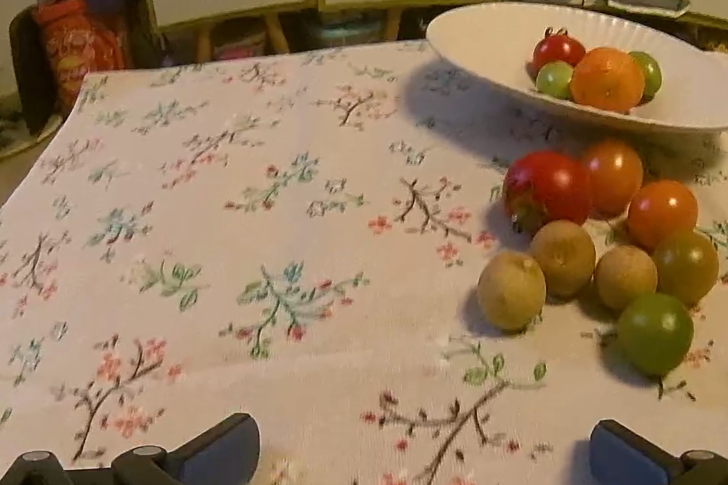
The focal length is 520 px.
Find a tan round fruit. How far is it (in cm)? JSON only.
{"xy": [564, 252], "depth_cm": 18.2}
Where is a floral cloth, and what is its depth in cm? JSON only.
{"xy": [272, 240], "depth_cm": 21.0}
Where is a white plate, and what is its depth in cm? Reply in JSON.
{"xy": [487, 39], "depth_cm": 31.3}
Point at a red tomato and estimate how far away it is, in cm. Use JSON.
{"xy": [545, 186], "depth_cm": 19.5}
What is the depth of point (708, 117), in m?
0.257
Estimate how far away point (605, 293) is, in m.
0.178
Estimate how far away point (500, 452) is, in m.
0.148
